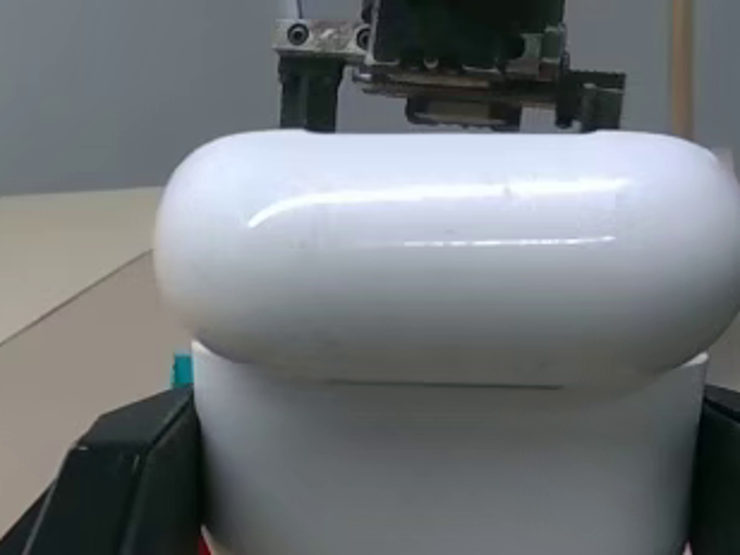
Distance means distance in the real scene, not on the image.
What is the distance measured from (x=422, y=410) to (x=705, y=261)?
0.028 meters

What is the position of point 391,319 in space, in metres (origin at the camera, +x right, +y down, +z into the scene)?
(0.002, 0.003, 0.076)

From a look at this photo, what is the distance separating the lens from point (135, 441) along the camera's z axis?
81 mm

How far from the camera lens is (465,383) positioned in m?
0.080

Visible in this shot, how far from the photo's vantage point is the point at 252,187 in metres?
0.077

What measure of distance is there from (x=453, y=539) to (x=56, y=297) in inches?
20.39

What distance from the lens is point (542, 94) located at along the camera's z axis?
246 millimetres

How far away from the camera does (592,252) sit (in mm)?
74

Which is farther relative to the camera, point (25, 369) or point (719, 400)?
point (25, 369)

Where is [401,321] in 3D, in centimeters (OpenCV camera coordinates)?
(0.2, 0.4, 7.6)

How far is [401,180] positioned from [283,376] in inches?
0.85

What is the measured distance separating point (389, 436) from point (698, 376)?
0.029 meters

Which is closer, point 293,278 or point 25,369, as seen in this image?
point 293,278

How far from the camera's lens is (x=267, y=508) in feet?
0.289

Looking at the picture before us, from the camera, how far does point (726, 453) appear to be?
0.285ft

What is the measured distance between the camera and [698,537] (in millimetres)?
91

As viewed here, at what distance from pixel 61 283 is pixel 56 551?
0.553 metres

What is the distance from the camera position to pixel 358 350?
7.7cm

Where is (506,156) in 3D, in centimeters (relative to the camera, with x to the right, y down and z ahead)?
(1.1, -1.0, 7.8)
